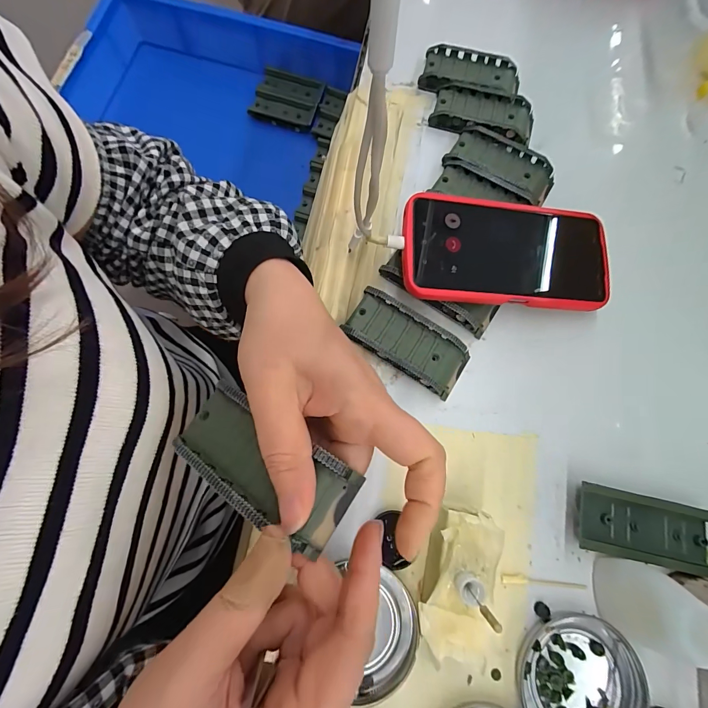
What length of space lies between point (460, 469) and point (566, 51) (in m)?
0.56

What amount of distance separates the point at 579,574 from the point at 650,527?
6.1cm

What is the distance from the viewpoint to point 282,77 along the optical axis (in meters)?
0.55

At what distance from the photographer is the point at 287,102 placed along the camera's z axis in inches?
21.39

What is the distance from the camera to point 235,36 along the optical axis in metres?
0.52

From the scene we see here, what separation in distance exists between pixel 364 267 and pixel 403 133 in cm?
15.2

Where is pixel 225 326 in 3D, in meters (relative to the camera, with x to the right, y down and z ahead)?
(-0.083, -0.018, 0.227)

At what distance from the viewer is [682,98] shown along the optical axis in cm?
37.8

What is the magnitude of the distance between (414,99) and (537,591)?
43.6cm

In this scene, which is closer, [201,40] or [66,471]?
[66,471]

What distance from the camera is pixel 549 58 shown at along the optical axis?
1.575 ft

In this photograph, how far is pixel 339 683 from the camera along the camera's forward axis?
125 mm

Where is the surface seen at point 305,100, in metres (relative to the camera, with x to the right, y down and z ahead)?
(-0.075, -0.390, 0.542)

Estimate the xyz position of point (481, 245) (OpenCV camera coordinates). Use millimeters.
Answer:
(98, -84, 271)

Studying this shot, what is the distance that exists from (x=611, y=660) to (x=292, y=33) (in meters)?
0.76

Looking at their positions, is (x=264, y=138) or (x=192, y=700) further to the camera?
(x=264, y=138)

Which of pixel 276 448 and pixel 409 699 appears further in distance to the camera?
pixel 409 699

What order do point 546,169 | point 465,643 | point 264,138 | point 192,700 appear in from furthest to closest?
point 264,138 > point 546,169 > point 465,643 > point 192,700

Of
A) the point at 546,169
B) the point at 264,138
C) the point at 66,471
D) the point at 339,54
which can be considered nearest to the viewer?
the point at 66,471

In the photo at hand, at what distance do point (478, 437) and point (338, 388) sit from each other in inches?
6.31

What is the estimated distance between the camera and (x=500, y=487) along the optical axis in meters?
0.26

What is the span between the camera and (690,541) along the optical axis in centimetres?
24.6

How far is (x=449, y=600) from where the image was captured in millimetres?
211
